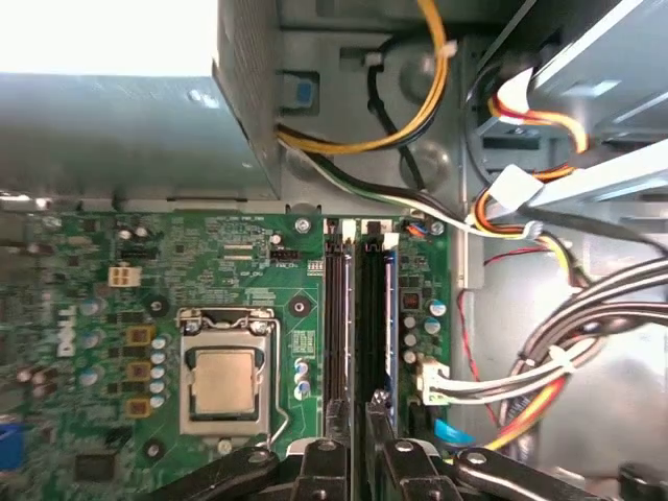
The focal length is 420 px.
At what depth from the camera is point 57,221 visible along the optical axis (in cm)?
21.6

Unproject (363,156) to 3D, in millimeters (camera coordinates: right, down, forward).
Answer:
(18, -57, 236)

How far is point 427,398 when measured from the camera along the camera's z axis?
0.20m

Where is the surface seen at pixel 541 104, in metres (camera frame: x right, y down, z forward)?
(0.093, -0.068, 0.183)

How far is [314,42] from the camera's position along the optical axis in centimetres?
23.7

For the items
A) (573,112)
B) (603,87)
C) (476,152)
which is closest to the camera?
(603,87)

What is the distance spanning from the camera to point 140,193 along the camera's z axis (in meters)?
0.21

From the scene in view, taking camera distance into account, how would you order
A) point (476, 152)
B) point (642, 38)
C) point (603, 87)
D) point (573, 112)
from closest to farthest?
point (642, 38), point (603, 87), point (573, 112), point (476, 152)

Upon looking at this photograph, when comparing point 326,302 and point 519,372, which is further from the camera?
point 326,302

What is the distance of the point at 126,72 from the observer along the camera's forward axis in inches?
3.21

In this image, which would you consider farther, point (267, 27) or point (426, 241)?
point (426, 241)

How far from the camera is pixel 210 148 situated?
13.4cm

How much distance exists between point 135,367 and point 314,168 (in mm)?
141

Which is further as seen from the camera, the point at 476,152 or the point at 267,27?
the point at 476,152

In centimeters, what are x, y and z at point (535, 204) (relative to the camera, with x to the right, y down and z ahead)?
(7.8, -2.0, 15.8)

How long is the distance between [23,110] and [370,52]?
0.18 m

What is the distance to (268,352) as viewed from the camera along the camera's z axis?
214 millimetres

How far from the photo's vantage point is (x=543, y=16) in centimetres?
16.4

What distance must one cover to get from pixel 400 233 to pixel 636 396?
0.18 meters

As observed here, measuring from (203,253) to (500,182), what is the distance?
5.86 inches

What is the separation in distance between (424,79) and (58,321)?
0.24m

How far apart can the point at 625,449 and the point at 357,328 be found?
0.606 feet

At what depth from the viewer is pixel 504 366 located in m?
0.24
